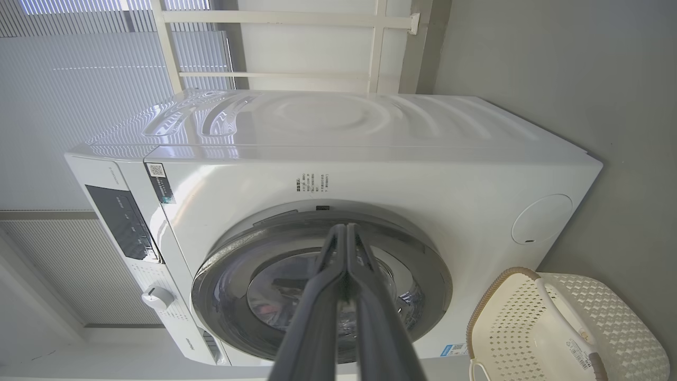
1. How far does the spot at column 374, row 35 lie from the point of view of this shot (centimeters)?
99.2
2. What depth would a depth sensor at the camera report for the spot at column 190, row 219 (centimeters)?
36.6
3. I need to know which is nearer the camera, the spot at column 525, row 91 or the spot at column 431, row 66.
spot at column 525, row 91
